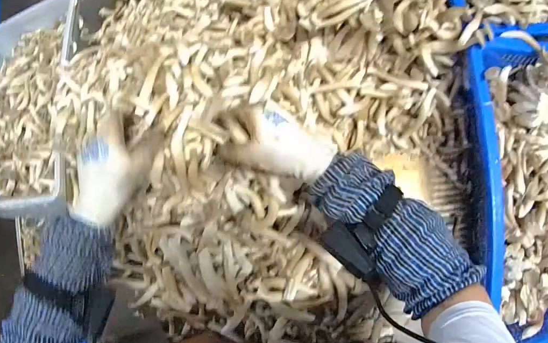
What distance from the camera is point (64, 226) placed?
321 mm

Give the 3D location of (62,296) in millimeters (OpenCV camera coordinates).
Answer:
(-241, 147, 302)

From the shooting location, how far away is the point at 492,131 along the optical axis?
0.448 m

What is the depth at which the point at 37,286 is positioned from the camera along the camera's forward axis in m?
0.293

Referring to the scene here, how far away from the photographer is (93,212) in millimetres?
342

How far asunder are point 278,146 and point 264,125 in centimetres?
3.2

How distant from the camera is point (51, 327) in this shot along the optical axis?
0.280 m

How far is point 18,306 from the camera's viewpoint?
272 millimetres

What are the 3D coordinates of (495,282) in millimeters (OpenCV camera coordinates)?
(355, 175, 415)

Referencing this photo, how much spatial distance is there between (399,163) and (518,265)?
0.308m

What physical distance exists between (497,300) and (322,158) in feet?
1.252

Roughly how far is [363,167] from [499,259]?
296 millimetres

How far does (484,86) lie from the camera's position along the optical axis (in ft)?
1.489

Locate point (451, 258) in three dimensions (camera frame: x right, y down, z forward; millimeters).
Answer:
(200, 97, 321)

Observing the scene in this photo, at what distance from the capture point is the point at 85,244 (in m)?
0.327

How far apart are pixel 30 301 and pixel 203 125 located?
348 millimetres

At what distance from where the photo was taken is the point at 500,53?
0.463 metres
